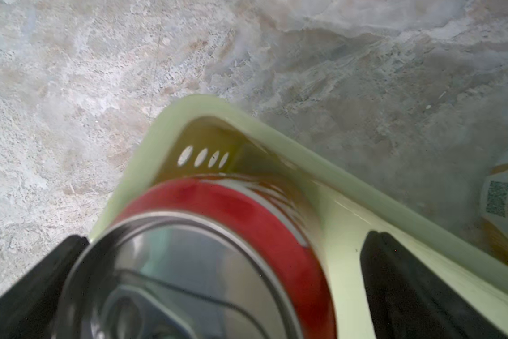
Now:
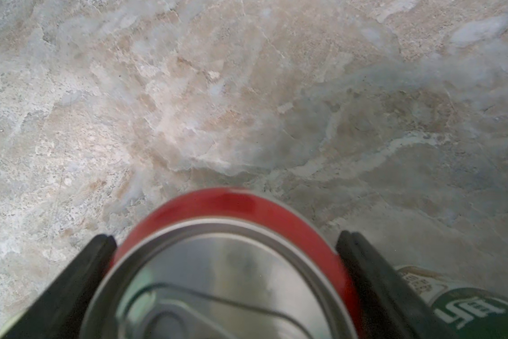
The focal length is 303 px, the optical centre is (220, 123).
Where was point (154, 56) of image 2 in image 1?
out of view
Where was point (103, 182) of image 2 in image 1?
[204, 42]
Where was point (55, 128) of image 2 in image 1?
out of view
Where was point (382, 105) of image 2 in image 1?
out of view
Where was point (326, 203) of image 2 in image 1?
[469, 69]
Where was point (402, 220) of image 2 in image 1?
out of view
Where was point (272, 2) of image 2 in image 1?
out of view
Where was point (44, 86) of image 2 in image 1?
out of view
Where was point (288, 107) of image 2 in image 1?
out of view
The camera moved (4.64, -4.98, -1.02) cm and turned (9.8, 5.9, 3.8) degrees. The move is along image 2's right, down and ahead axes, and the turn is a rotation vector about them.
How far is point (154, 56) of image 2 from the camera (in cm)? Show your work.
Same point in image 1: out of view, so can't triangulate
Estimated depth ~ 22.4 cm
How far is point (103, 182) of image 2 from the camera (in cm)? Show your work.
Same point in image 1: (204, 42)
Lens distortion: small, but non-square pixels can throw off triangulation
Estimated depth ~ 20.1 cm
